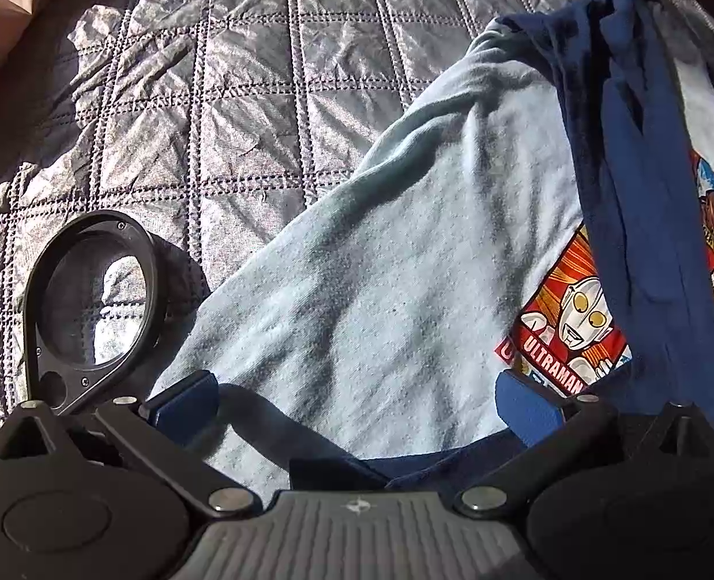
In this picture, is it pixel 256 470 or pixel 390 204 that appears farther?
pixel 390 204

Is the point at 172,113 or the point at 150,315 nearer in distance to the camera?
the point at 150,315

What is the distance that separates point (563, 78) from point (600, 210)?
68 mm

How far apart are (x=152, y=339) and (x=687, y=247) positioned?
25.7 cm

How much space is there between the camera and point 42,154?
16.4cm

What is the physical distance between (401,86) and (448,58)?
0.113 feet

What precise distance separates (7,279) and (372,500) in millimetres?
193

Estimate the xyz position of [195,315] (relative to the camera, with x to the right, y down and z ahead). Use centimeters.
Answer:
(-6.2, 1.0, 15.7)

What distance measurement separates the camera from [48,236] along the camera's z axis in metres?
0.16

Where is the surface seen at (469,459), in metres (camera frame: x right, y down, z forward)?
(0.042, 0.064, 0.149)

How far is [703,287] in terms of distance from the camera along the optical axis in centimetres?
17.3

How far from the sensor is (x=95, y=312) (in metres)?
0.15

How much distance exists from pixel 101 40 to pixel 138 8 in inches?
1.17

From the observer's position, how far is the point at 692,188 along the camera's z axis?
0.18m

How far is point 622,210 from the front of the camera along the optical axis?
182 mm

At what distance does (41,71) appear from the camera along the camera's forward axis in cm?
17.4

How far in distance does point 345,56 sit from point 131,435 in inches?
7.44

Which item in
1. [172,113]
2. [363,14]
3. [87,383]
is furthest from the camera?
[363,14]

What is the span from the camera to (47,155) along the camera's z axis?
16.4 centimetres

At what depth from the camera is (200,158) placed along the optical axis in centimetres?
17.4

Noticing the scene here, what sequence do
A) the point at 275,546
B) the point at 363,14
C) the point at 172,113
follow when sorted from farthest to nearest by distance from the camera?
1. the point at 363,14
2. the point at 172,113
3. the point at 275,546

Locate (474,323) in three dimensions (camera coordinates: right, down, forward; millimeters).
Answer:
(46, 13, 164)

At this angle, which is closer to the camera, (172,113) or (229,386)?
(229,386)
